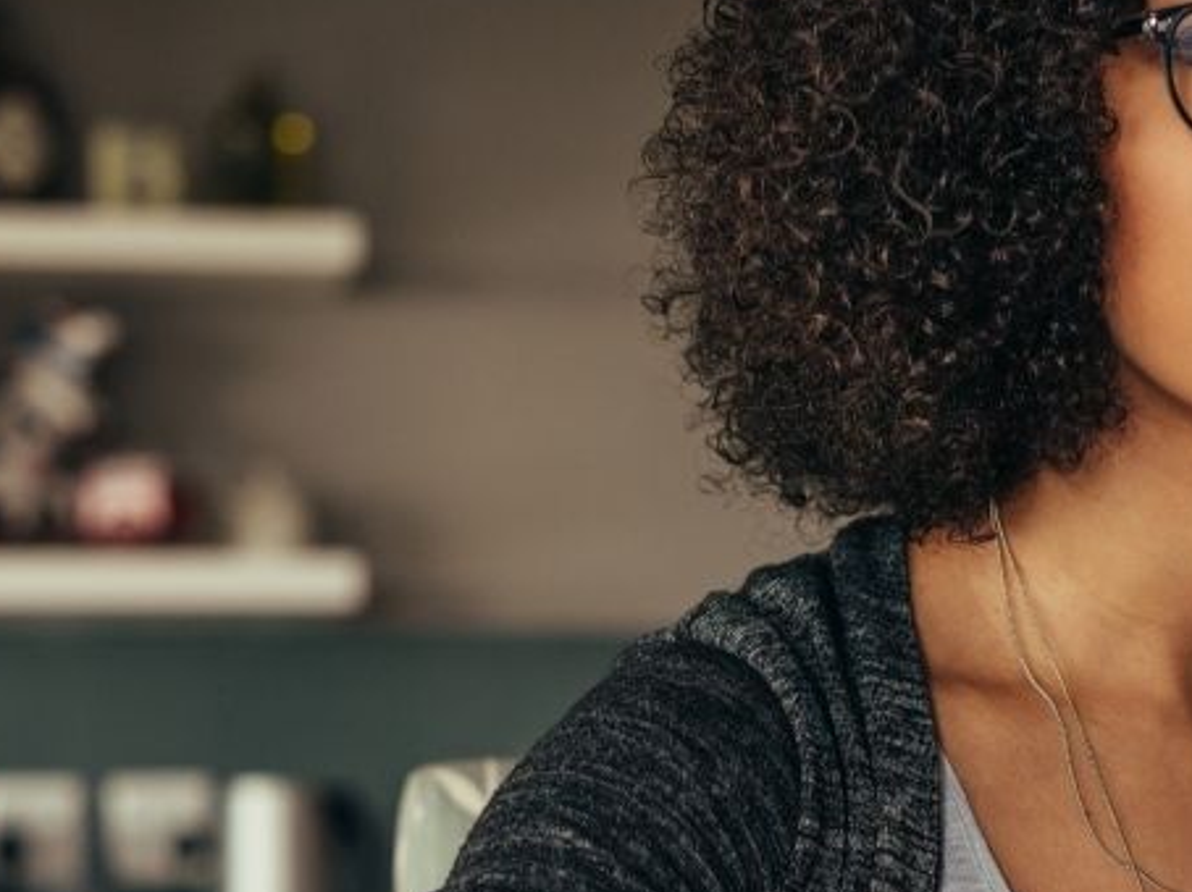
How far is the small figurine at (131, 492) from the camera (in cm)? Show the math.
Edges: (67, 498), (181, 498)
Physical size ≈ 15.3 cm
Size in pixels = 181 - 67 = 114 px
Focal length ≈ 3060 px
Distance from the camera = focal length * physical size / size in pixels = 3060 * 15.3 / 114 = 410.7 cm
